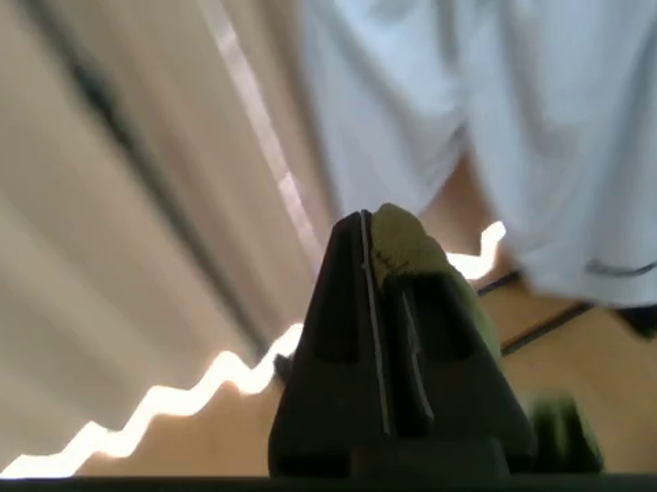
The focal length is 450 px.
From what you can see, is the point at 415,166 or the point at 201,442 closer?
the point at 415,166

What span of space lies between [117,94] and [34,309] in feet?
1.523

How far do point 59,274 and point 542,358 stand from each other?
1.024 metres

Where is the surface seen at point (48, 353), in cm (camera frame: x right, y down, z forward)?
(-57.5, 22.1, 92.5)

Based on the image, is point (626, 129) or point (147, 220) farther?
point (147, 220)

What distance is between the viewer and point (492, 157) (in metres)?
0.700

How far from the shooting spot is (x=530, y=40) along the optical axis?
1.816 ft

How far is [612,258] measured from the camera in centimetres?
72.9

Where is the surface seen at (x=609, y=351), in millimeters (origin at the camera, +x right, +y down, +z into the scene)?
(635, 240, 977)

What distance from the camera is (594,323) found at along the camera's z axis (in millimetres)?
1026

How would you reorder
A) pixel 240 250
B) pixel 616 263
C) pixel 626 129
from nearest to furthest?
pixel 626 129 < pixel 616 263 < pixel 240 250

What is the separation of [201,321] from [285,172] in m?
0.401

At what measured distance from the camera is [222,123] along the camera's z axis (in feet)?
2.434

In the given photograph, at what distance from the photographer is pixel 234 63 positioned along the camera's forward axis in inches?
26.93

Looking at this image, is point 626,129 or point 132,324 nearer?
point 626,129

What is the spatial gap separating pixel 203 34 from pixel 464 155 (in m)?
0.460

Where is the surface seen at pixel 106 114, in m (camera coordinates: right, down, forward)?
(-0.332, -0.198, 0.673)

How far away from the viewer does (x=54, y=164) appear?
0.697 m

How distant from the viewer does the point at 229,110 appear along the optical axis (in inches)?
28.77

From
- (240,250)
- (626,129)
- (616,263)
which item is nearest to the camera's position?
(626,129)

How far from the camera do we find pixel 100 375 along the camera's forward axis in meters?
1.003

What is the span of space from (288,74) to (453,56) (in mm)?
257

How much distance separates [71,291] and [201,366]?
14.03 inches
